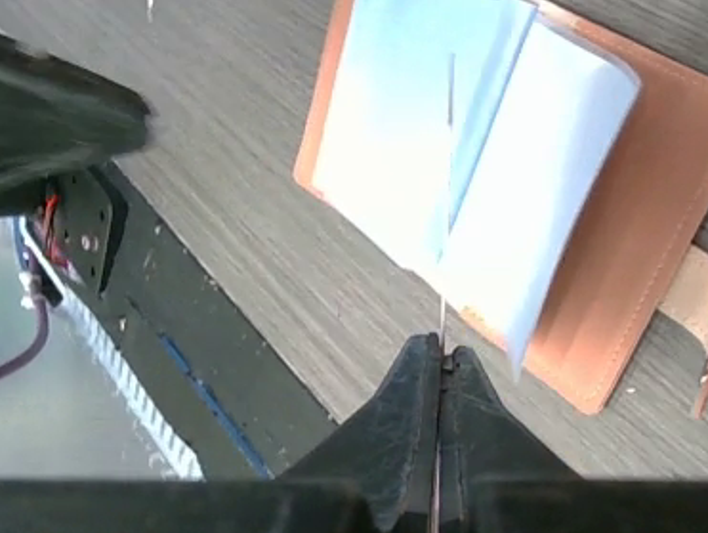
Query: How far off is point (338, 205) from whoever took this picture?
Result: about 29.4 cm
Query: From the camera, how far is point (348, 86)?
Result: about 27.8 cm
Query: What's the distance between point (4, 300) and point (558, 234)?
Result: about 53.5 cm
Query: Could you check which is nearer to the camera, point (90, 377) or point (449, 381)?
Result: point (449, 381)
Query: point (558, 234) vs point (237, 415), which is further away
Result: point (237, 415)
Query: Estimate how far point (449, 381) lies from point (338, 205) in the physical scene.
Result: about 18.3 cm
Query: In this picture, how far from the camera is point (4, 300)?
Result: about 63.3 cm
